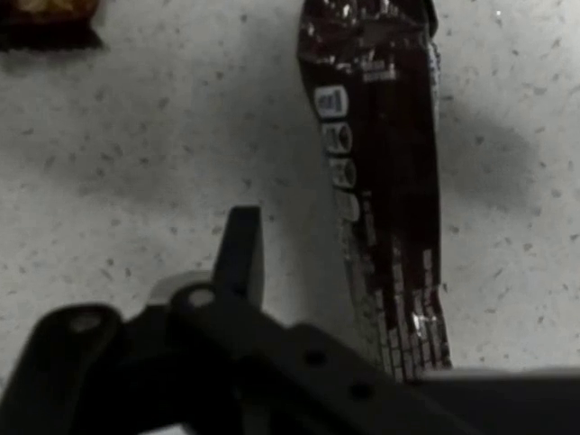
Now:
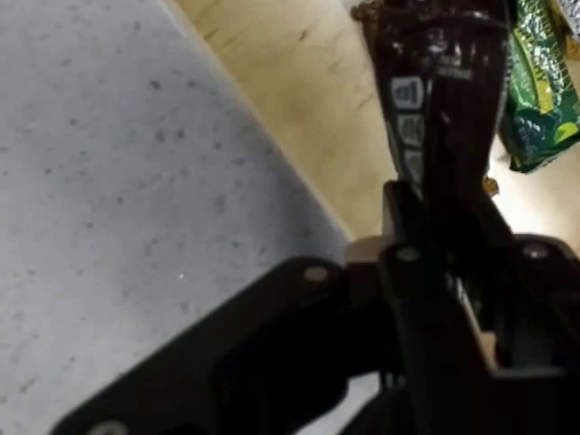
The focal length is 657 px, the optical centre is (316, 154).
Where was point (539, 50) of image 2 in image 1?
out of view
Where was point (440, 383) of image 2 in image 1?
on the gripper
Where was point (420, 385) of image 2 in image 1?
on the gripper
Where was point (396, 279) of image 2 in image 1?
on the gripper
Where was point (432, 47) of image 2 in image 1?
moved
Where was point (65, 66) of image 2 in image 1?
out of view
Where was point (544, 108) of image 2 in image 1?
out of view
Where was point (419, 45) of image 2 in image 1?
moved
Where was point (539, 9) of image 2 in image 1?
out of view
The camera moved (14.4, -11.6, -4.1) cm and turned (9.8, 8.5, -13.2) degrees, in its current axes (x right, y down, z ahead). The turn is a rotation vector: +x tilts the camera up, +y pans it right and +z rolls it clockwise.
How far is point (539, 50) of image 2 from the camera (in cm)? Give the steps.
Match in image 1: out of view, so can't triangulate
Depth by eye ~ 33.6 cm
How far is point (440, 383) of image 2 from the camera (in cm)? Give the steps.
Match in image 1: it moves with the camera, so can't triangulate
Depth by eye ~ 8.4 cm
